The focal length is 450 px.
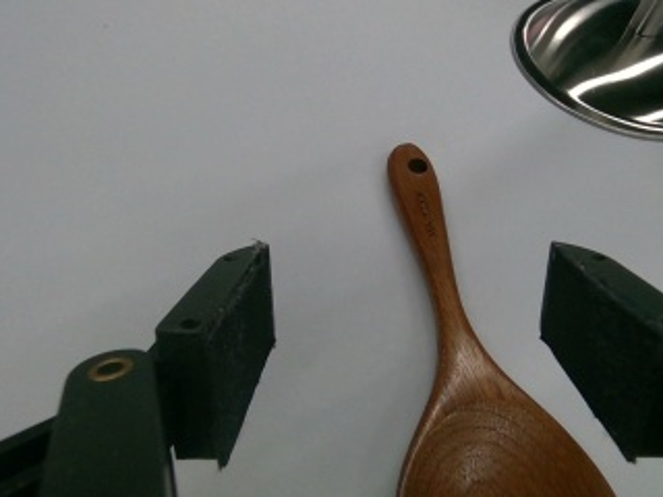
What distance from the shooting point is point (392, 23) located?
292mm

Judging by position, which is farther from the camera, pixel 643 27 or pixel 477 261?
pixel 643 27

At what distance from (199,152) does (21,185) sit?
8.6 cm

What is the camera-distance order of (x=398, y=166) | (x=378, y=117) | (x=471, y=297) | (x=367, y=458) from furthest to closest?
(x=378, y=117)
(x=398, y=166)
(x=471, y=297)
(x=367, y=458)

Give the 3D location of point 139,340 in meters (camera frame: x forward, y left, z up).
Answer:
(0.185, 0.076, -0.037)

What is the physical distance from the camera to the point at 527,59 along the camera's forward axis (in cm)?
26.6

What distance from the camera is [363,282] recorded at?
0.637ft

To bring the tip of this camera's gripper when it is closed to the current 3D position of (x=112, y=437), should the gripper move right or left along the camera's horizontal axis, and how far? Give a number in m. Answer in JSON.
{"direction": "left", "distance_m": 0.044}

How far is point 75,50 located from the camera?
0.285 metres

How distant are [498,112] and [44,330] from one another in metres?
0.243

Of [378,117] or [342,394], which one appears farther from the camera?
[378,117]

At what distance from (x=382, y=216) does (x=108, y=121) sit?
0.521ft

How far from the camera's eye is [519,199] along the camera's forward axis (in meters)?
0.215

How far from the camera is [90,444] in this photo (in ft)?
0.181

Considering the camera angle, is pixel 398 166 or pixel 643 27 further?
pixel 643 27

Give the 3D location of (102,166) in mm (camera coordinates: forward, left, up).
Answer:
(234, 115, 41)

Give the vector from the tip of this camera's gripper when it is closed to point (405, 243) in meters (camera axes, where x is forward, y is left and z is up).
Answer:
(0.091, -0.016, 0.010)

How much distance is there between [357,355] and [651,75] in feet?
0.783

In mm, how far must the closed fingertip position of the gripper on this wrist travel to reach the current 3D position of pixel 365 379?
74

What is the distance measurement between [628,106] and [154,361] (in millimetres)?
275

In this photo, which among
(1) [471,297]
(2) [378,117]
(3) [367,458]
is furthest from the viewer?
(2) [378,117]

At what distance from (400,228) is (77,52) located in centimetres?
23.0

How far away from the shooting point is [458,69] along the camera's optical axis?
0.873 feet

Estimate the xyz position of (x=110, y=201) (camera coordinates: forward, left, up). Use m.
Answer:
(0.222, 0.105, 0.022)

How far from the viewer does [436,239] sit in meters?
0.191

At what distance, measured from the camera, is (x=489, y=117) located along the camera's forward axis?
0.244 metres

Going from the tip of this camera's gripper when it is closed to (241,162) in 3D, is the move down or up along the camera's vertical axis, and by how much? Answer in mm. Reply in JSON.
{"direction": "up", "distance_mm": 51}
